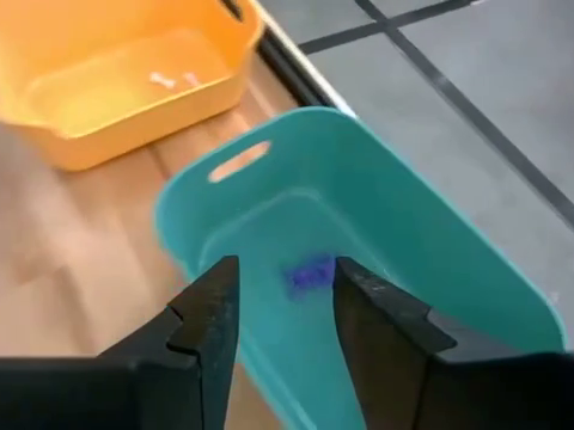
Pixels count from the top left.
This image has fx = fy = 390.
What up/down adjustment of the end effector, in its own frame, centers it on the yellow bin near (98, 73)? Use a full sentence.

The up/down move of the end effector in its own frame that lines it up with the yellow bin near (98, 73) is 2.0 in up.

Would you say the yellow bin near (98, 73) is left or right of the gripper? Use a full sentence.

With respect to the fingers, the yellow bin near (98, 73) is located on the left.

how much distance between gripper fingers and the teal bin near (327, 197)
Use a full sentence.

The straight-line distance between the gripper tips and the teal bin near (327, 197) is 7.8 in.

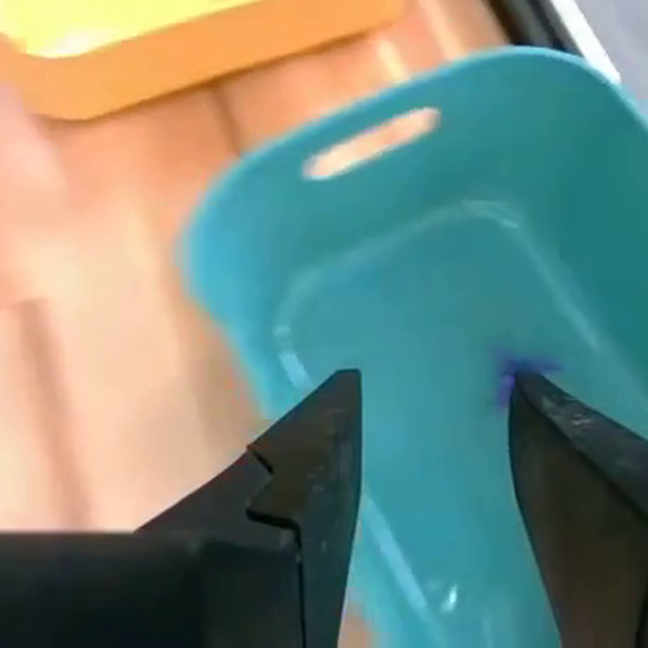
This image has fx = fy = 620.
What up/down adjustment of the end effector, in its own frame, centers it on the yellow plastic bin near (111, 8)? Use a full sentence.

The up/down move of the end effector in its own frame that lines it up with the yellow plastic bin near (111, 8) is 3.3 in up.

Would you say the yellow plastic bin near (111, 8) is left or right of the gripper? Use a full sentence.

With respect to the fingers, the yellow plastic bin near (111, 8) is located on the left.

how much distance between gripper fingers and the teal bin near (526, 241)
Use a full sentence.

The straight-line distance between the gripper tips and the teal bin near (526, 241) is 6.2 in.

